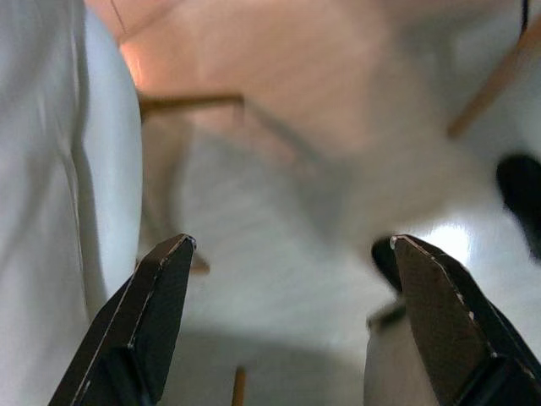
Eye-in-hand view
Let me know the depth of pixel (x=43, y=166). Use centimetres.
Its depth is about 21.7 cm.
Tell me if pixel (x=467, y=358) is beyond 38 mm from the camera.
yes
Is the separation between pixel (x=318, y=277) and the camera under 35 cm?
no
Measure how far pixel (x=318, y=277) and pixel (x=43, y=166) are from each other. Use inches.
Approximately 20.7 in.
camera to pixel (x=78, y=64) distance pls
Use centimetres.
Its depth is about 24.1 cm.
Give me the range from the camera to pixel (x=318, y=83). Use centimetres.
61.3 cm from the camera.
